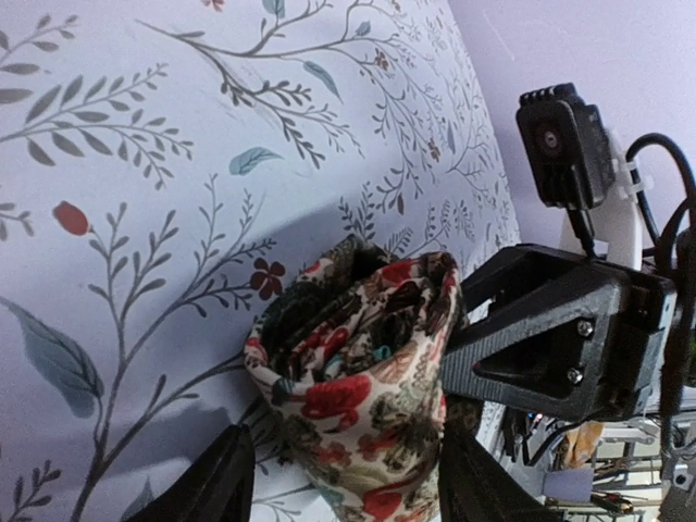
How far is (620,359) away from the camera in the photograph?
0.415 feet

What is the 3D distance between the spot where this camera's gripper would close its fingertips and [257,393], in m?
0.031

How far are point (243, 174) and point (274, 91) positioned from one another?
3.9 cm

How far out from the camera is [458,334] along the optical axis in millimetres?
127

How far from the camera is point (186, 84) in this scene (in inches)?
3.82

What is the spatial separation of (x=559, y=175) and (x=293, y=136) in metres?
0.117

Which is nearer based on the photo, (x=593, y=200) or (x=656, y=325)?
(x=656, y=325)

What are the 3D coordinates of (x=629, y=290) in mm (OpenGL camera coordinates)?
(121, -15, -125)

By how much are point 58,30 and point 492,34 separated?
0.551 metres

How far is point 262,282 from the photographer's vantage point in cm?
11.4

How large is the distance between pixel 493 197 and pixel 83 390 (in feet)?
1.294

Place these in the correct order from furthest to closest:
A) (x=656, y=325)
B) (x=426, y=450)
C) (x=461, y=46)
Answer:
(x=461, y=46) → (x=656, y=325) → (x=426, y=450)

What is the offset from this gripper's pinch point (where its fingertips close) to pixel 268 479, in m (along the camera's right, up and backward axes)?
(-0.025, -0.019, -0.008)

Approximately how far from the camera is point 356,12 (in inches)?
7.49

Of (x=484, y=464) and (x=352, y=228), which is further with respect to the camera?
(x=352, y=228)

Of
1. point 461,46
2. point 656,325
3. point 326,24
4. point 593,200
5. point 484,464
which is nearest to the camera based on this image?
point 484,464

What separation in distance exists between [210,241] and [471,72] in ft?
1.436

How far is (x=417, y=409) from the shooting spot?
0.087 meters

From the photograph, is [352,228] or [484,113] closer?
[352,228]

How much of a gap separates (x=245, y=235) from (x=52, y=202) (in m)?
0.058

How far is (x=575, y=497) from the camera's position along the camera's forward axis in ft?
1.755

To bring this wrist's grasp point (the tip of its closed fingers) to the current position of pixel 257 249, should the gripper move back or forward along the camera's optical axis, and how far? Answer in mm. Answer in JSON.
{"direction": "forward", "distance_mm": 20}

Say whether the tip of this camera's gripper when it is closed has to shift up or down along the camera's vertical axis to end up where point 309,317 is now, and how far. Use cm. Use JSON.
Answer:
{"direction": "up", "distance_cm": 3.2}

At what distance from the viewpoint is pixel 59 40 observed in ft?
0.210

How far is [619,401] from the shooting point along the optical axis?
4.96 inches

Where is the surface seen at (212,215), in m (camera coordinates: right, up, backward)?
(-0.038, 0.012, -0.102)

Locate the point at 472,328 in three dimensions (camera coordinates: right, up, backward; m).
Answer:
(0.046, -0.026, -0.127)
